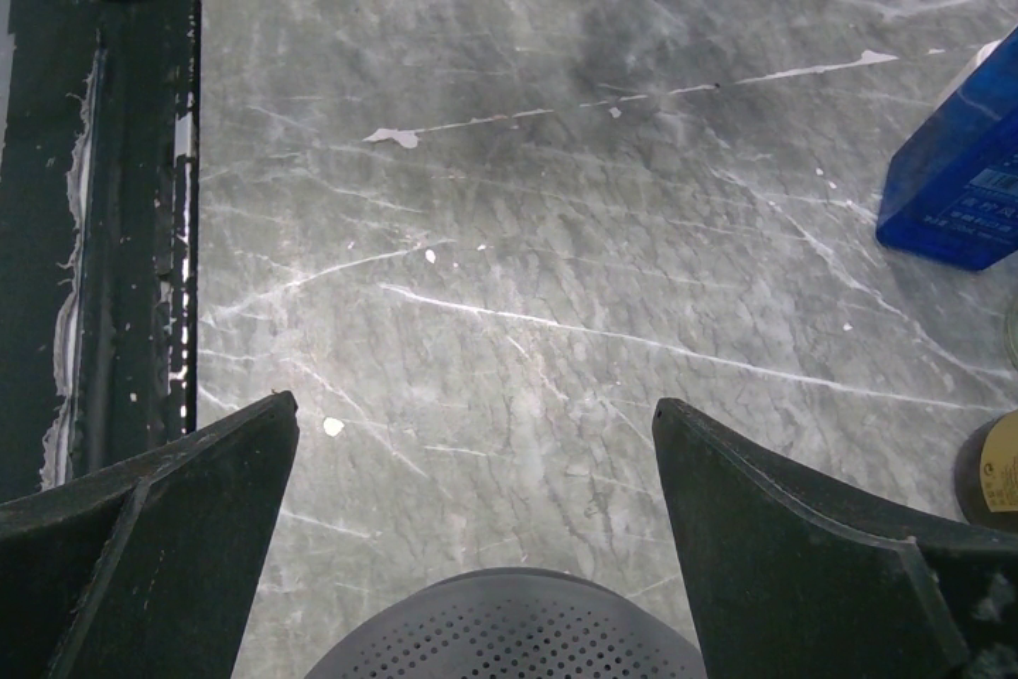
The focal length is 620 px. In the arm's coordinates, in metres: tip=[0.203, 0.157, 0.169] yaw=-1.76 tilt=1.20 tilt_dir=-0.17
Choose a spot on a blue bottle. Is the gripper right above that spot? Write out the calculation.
Blue bottle: at (984, 173)
Where the gripper would land: (500, 480)
Offset right in the picture ≈ 0.213 m
Offset up in the picture ≈ 0.121 m
Picture right, in the arm's axes = (cos(yaw), sin(yaw)) = (cos(-1.76), sin(-1.76)) = (-0.188, -0.982)
Picture up, in the arm's axes = (-sin(yaw), cos(yaw)) = (0.982, -0.188)
Move = offset right * picture right + offset up * picture up = 0.213 * (-0.188, -0.982) + 0.121 * (0.982, -0.188) = (0.079, -0.232) m
Target = tip + move = (0.203, 0.157) + (0.079, -0.232) = (0.282, -0.075) m
Distance to move = sqrt(0.079^2 + (-0.232)^2) = 0.245 m
Lined up (within 0.02 m)? 0.245 >= 0.02, so no
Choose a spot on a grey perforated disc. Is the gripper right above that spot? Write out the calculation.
Grey perforated disc: at (506, 623)
Where the gripper would land: (500, 480)
Offset right in the picture ≈ 0.005 m
Offset up in the picture ≈ -0.058 m
Picture right, in the arm's axes = (cos(yaw), sin(yaw)) = (cos(-1.76), sin(-1.76)) = (-0.188, -0.982)
Picture up, in the arm's axes = (-sin(yaw), cos(yaw)) = (0.982, -0.188)
Move = offset right * picture right + offset up * picture up = 0.005 * (-0.188, -0.982) + (-0.058) * (0.982, -0.188) = (-0.058, 0.006) m
Target = tip + move = (0.203, 0.157) + (-0.058, 0.006) = (0.145, 0.163) m
Distance to move = sqrt((-0.058)^2 + 0.006^2) = 0.058 m
Lined up (within 0.02 m)? 0.058 >= 0.02, so no
